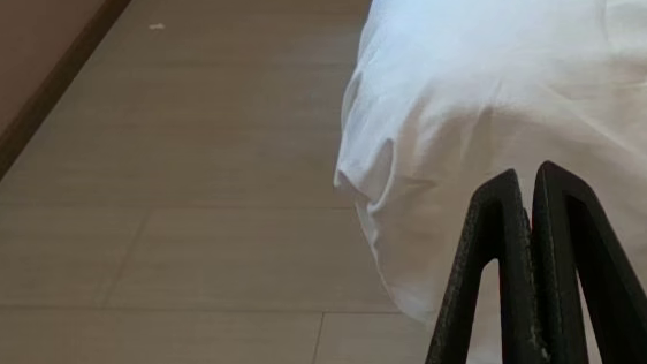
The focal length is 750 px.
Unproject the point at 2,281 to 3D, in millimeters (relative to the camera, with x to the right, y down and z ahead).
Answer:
(-432, 140, 1117)

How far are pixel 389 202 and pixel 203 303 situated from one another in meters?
0.660

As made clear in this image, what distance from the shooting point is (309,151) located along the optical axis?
121.8cm

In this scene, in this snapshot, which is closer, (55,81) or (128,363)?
(128,363)

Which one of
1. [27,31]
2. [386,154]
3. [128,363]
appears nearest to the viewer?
[386,154]

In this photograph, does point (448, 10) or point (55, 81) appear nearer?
point (448, 10)

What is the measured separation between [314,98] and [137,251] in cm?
40.3

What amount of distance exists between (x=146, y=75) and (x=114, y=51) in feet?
0.409

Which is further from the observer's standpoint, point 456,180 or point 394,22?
point 394,22

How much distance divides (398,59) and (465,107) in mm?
53

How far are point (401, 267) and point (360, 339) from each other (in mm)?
505

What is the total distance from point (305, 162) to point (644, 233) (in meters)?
0.846

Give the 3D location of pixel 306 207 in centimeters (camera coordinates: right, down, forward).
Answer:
(-2.0, 3.9, 112.3)

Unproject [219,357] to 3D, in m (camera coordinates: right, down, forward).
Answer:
(-0.124, 0.218, 0.951)

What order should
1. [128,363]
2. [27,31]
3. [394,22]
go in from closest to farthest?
[394,22] → [128,363] → [27,31]

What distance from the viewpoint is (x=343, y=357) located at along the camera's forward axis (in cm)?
91.8

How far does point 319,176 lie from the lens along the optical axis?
117.6 cm

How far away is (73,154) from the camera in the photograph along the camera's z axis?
4.299ft

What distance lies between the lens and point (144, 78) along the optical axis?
1.454 metres

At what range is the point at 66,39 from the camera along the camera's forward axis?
4.936 ft

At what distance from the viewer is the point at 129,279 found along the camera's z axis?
107.9 cm

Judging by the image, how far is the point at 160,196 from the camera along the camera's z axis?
3.923 feet

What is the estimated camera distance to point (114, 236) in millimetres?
1147
